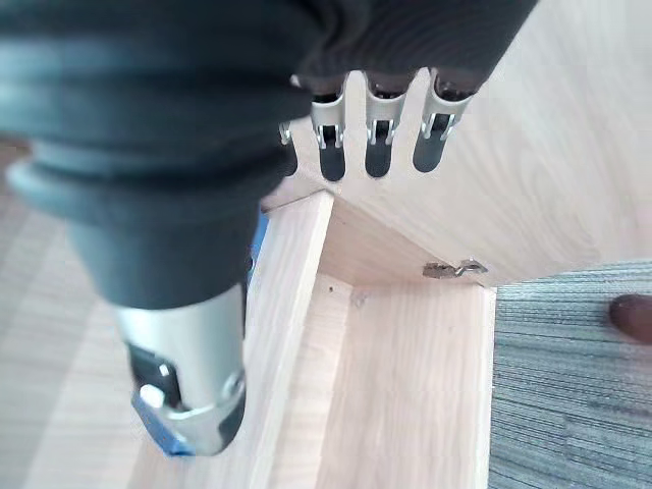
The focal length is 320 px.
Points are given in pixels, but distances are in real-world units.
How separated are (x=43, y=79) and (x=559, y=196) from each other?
407 mm

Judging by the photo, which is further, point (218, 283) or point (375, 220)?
point (375, 220)

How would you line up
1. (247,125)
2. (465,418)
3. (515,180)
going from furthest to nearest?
(465,418), (515,180), (247,125)

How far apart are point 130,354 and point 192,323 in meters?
0.026

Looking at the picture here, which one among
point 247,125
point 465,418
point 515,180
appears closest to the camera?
point 247,125

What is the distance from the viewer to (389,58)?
68 millimetres

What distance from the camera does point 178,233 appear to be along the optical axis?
0.065 meters

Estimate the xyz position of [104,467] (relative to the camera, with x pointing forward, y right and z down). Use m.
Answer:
(0.429, -0.276, 0.277)

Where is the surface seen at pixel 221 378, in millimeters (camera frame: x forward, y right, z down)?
(104, -29, 38)

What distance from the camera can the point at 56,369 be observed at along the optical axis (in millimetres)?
407

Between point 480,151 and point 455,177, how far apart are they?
0.039m

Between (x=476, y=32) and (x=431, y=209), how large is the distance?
323 millimetres

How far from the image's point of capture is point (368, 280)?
62.0 centimetres

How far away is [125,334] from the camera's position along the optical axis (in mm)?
90

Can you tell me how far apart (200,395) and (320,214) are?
0.832 feet

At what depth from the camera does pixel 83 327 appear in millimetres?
426

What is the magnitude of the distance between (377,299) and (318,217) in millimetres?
343

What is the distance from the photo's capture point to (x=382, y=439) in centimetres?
53.5

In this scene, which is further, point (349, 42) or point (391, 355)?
point (391, 355)

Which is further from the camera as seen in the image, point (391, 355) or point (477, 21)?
point (391, 355)

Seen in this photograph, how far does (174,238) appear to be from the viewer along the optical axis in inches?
2.58

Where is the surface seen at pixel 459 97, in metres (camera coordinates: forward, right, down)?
(0.123, 0.057, -0.062)

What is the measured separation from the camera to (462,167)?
308 mm
